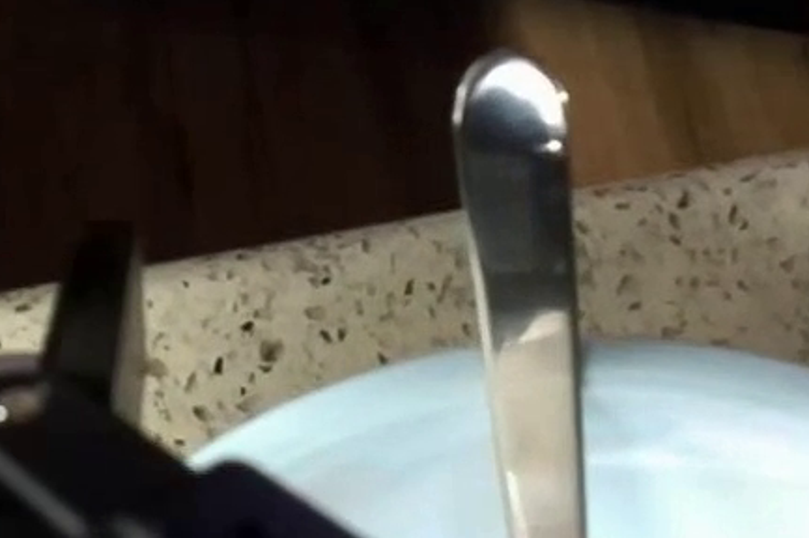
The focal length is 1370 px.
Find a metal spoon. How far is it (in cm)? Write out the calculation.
Location: (529, 296)
Edge pixels: (478, 310), (578, 304)
Size in the image = √((578 − 478)² + (310 − 304)²) = 100 px
True size ≈ 1.2 cm
Distance from the camera = focal length × true size ÷ size in the image = 1370 × 1.2 ÷ 100 = 16.4 cm
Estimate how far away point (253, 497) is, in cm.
9.6
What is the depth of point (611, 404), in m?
0.17
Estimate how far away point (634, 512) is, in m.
0.19
